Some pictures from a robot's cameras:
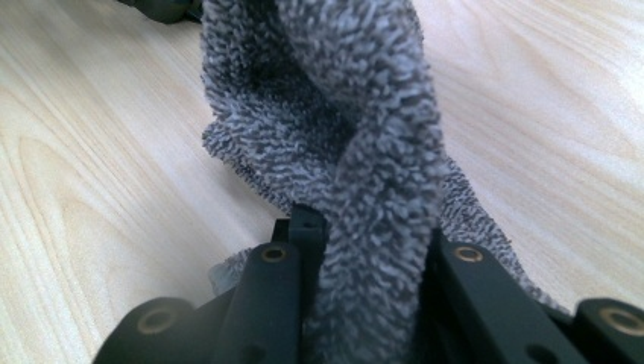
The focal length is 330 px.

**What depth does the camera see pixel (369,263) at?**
6.9cm.

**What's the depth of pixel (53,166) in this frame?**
14.2cm.

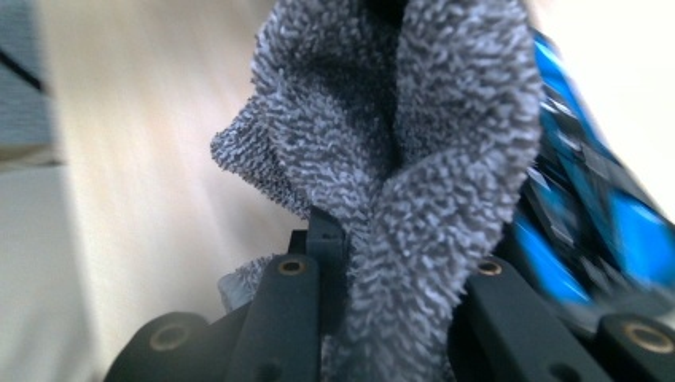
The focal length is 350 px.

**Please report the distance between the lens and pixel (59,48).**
18.8cm.

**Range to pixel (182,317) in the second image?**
6.2cm.

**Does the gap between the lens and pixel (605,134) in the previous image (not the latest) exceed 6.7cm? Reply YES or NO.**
YES.

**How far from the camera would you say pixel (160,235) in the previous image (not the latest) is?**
12.7cm.

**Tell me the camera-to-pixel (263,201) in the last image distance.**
15.7cm.

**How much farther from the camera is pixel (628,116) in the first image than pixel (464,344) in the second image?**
6.2cm.

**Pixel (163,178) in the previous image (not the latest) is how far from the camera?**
13.6cm.

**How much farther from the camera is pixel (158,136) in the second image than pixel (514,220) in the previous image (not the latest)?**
5.0cm.

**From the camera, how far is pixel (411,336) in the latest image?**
6.5cm.

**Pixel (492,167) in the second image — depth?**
6.4cm.

